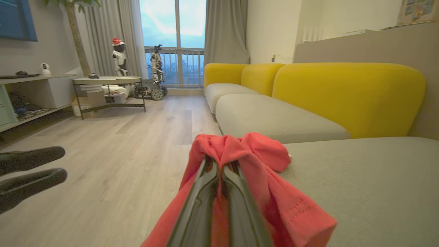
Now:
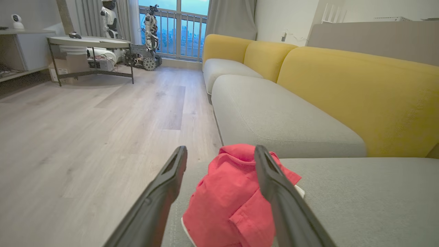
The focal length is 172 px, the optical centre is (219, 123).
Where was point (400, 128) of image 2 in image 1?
[372, 114]
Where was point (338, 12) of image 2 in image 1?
[316, 32]
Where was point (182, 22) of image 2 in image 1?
[183, 56]
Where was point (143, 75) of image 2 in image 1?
[153, 104]
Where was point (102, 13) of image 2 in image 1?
[113, 56]
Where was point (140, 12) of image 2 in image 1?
[145, 52]
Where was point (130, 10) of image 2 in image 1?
[137, 51]
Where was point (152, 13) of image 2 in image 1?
[156, 51]
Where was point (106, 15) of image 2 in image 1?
[117, 57]
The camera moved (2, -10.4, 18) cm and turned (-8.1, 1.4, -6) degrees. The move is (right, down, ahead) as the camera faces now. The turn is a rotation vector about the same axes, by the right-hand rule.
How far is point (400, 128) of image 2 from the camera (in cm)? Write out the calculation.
Same point in image 1: (372, 114)
Lens distortion: too large to triangulate
Estimated depth ≈ 65.8 cm
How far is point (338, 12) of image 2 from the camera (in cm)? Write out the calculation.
Same point in image 1: (316, 32)
Lens distortion: small
Corrected for the turn = (316, 32) rotated by (8.1, -1.4, 6) degrees = (329, 12)
Shift in x = 329 - 338 = -9 px, too small to triangulate
Estimated depth ≈ 161.0 cm
